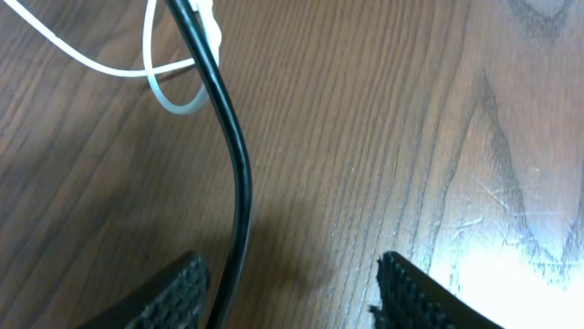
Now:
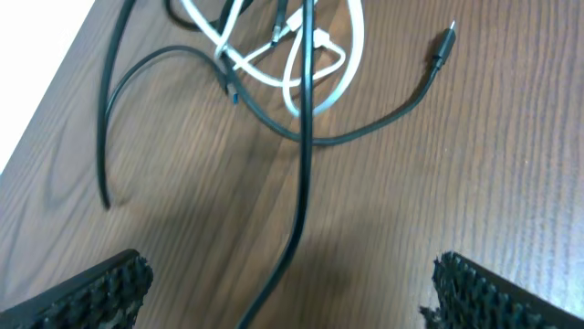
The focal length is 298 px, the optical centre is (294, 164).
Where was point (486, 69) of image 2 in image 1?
[332, 66]
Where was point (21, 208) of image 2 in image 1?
out of view
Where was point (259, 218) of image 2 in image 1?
[55, 219]
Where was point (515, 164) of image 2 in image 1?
[342, 171]
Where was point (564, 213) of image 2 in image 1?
[376, 224]
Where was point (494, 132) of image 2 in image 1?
[329, 134]
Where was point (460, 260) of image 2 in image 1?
on the gripper
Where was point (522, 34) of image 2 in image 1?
[370, 34]
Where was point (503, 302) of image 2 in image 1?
on the gripper
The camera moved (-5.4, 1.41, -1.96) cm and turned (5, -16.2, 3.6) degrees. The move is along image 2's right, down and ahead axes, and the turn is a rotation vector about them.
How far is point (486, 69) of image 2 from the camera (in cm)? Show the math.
Same point in image 1: (332, 66)
Lens distortion: small
With the camera's turn undone = (332, 66) rotated by (-5, 16.2, -3.6) degrees = (415, 83)
Parallax in x = 415 - 486 = -71 px
Pixels from centre = 415 - 294 = 121 px
Depth = (focal length * move right - pixels from centre * move ahead) / parallax = (298 * (-5.4) - 121 * (-1.96)) / (-71) = (-1609.2 - (-237.16)) / (-71) = -1372.04 / (-71) = 19.3 cm
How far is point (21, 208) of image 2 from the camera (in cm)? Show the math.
Same point in image 1: out of view, so can't triangulate
Estimated depth: about 29.1 cm
